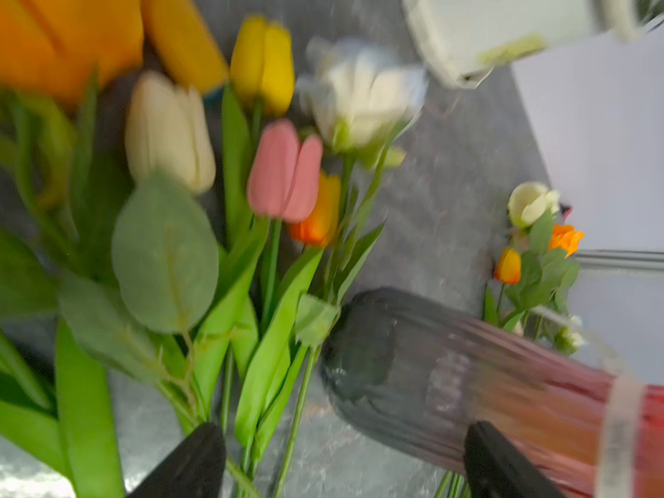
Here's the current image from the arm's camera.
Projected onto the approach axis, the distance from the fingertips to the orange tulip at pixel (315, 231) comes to 0.109 m.
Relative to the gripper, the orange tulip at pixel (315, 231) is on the left.
